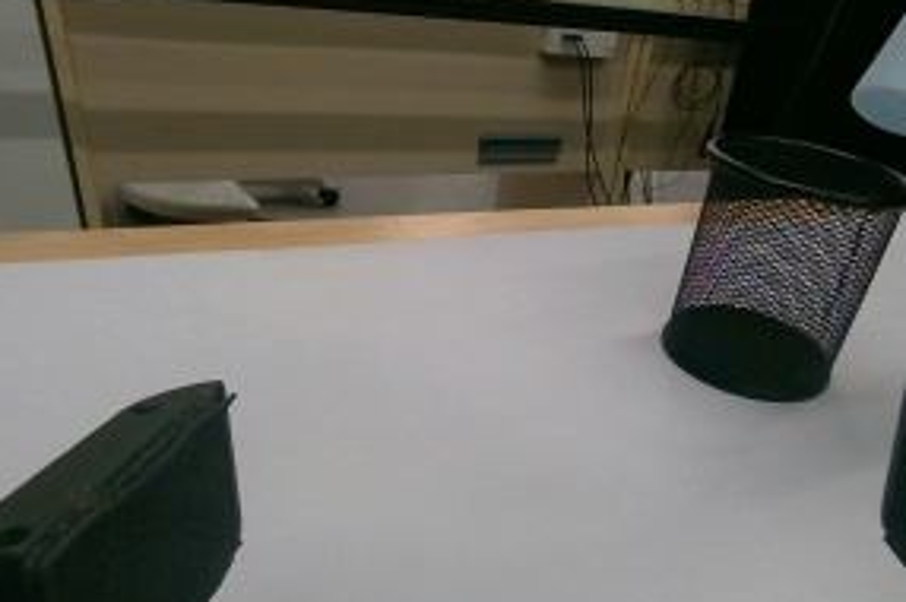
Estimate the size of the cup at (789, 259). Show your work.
True span ~ 12.4 cm
Edge pixels: (754, 398), (818, 147)
Span in pixels = sqrt((818 - 754)**2 + (398 - 147)**2) = 259 px
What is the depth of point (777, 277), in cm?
28.4
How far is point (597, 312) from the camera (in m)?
0.37
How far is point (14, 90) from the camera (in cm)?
110.4
